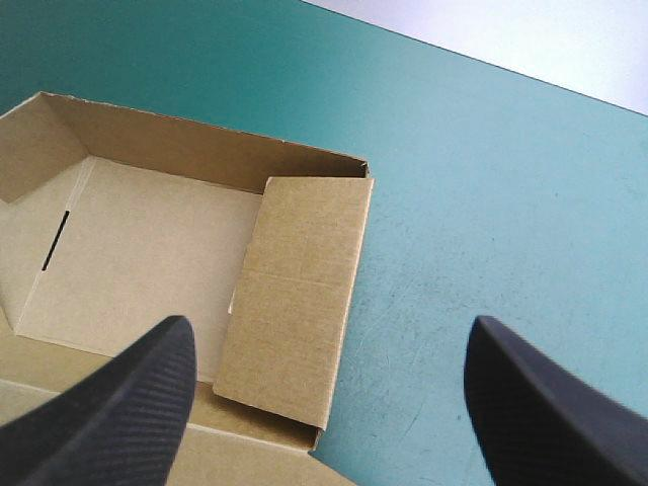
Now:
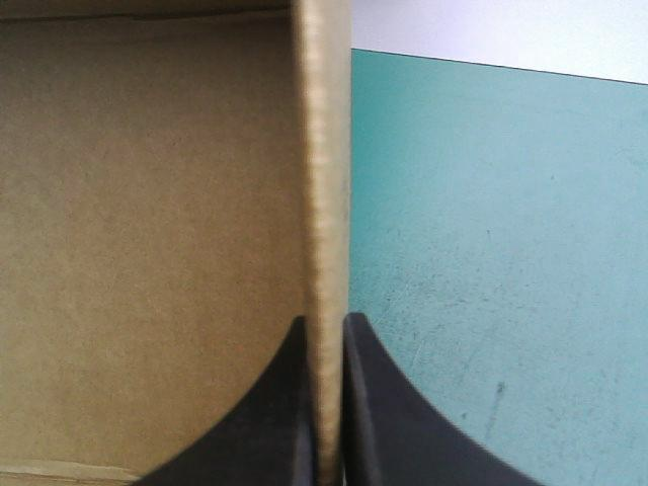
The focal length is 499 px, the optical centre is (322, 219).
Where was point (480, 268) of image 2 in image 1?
[483, 275]
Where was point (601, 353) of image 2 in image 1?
[587, 369]
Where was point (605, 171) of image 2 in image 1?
[604, 195]
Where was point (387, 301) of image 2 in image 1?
[391, 297]
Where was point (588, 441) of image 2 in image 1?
hidden
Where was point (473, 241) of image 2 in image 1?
[478, 247]
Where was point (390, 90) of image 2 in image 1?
[407, 78]
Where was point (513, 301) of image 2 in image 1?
[512, 311]
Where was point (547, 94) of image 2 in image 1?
[557, 110]
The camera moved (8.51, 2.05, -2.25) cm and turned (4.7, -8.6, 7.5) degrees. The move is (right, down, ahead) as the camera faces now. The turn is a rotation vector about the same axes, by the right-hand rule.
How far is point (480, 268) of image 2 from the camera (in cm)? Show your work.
Match in image 1: (483, 275)
Lens distortion: small
Without the rotation = (483, 275) rotated by (-4.7, 8.6, -7.5) degrees = (582, 293)
Parallax in x = 582 - 480 = 102 px
Pixels from centre = 582 - 322 = 260 px
Depth = (focal length * move right - pixels from centre * move ahead) / parallax = (499 * 8.51 - 260 * (-2.25)) / 102 = (4246.49 - (-585)) / 102 = 4831.49 / 102 = 47.4 cm
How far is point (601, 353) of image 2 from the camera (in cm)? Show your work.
Match in image 1: (587, 369)
Lens distortion: small
Without the rotation = (587, 369) rotated by (-4.7, 8.6, -7.5) degrees = (725, 387)
Parallax in x = 725 - 601 = 124 px
Pixels from centre = 725 - 322 = 403 px
Depth = (focal length * move right - pixels from centre * move ahead) / parallax = (499 * 8.51 - 403 * (-2.25)) / 124 = (4246.49 - (-906.75)) / 124 = 5153.24 / 124 = 41.6 cm
